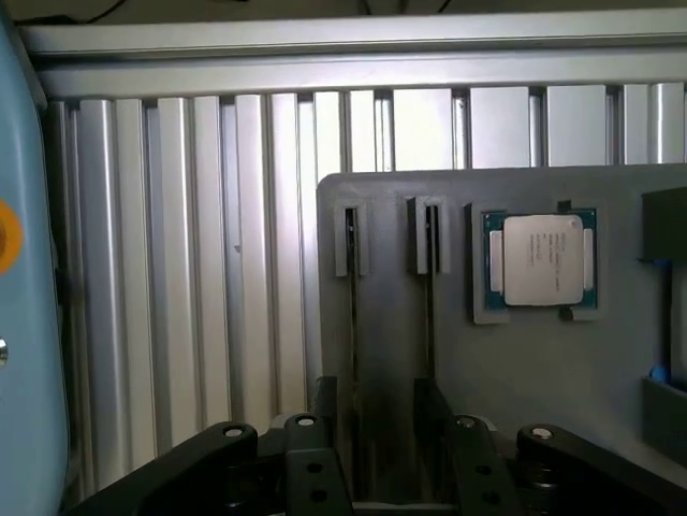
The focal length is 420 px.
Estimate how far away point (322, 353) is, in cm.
21.3
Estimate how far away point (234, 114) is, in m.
0.22
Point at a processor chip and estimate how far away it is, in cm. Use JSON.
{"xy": [542, 244], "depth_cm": 19.5}
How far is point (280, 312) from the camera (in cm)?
22.2
